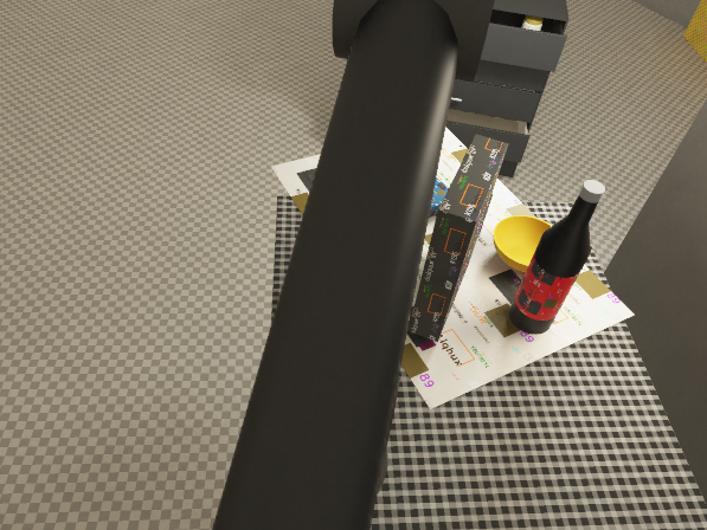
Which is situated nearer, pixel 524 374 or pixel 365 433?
pixel 365 433

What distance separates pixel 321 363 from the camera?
0.303 meters

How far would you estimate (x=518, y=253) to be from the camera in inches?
45.20

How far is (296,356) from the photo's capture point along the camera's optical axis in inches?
12.09

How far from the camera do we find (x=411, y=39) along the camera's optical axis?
1.295 ft

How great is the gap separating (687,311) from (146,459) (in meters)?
1.361

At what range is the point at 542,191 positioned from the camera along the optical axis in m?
2.507

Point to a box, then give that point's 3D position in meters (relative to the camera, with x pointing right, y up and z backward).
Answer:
[456,234], at (0.142, 0.042, -0.818)

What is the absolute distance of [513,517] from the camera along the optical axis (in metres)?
0.809

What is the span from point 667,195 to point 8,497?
5.623 ft

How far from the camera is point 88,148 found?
2458 mm

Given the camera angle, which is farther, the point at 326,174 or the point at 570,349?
the point at 570,349

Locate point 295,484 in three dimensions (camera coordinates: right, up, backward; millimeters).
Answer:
(-27, -103, -278)

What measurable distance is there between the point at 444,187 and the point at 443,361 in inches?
16.21

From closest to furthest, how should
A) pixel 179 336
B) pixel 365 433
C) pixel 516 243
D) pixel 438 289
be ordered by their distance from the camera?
pixel 365 433 < pixel 438 289 < pixel 516 243 < pixel 179 336

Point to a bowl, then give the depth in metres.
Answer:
[518, 239], 1.168 metres

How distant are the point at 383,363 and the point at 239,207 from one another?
2045 mm

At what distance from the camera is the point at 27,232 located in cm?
211.8

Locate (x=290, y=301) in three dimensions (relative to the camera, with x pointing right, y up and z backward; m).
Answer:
(-0.035, -0.020, -0.328)

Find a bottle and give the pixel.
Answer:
[556, 264]
